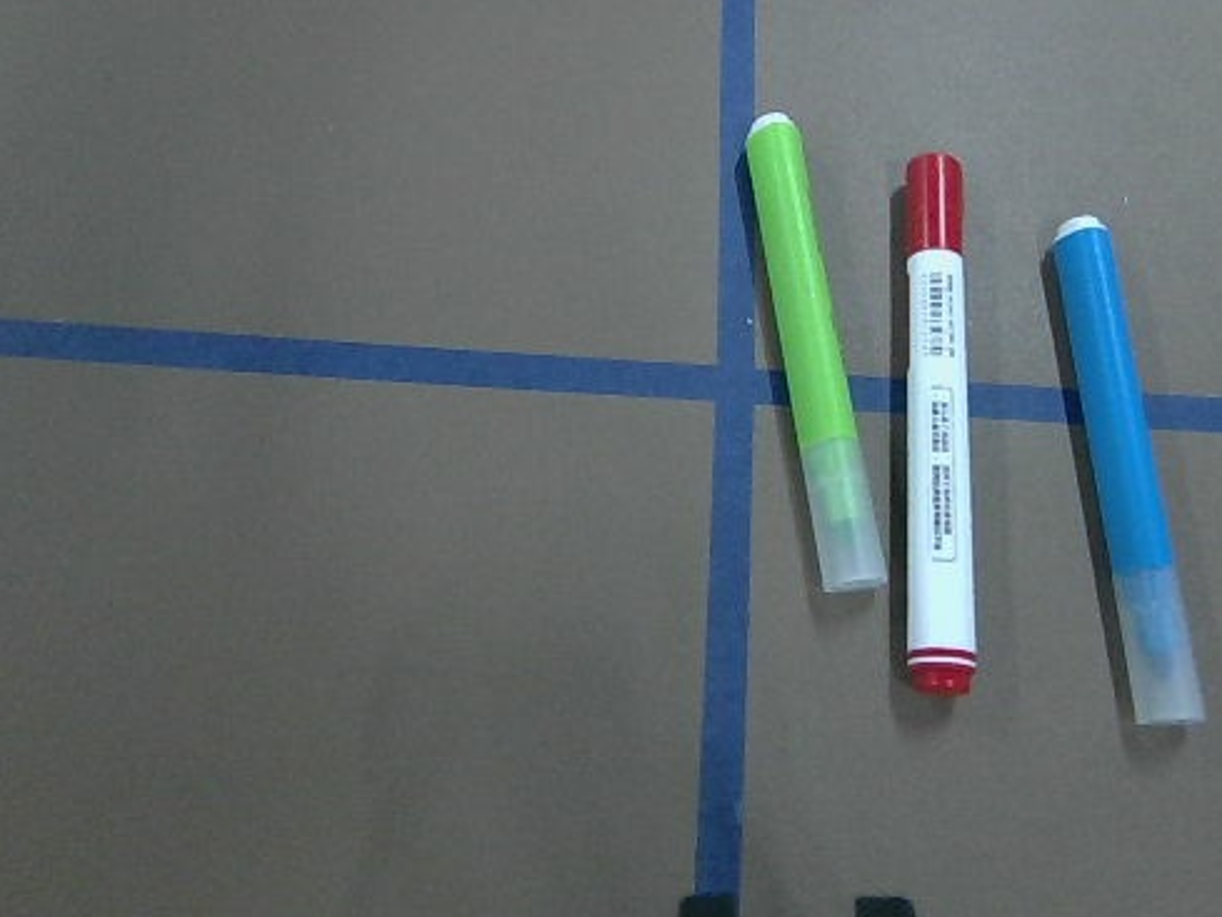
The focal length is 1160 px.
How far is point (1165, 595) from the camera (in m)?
0.273
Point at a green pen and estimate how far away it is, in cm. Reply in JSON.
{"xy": [820, 398], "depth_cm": 28.9}
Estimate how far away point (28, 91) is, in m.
0.318
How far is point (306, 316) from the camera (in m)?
0.298
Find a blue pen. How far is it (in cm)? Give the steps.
Position in the image: (1158, 655)
Edge pixels: (1074, 221), (1172, 724)
Size in the image = sqrt((1172 - 1074)^2 + (724 - 221)^2) = 512 px
Actual size: about 12.9 cm
Depth = focal length * actual size / size in the image = 1160 * 12.9 / 512 = 29.2 cm
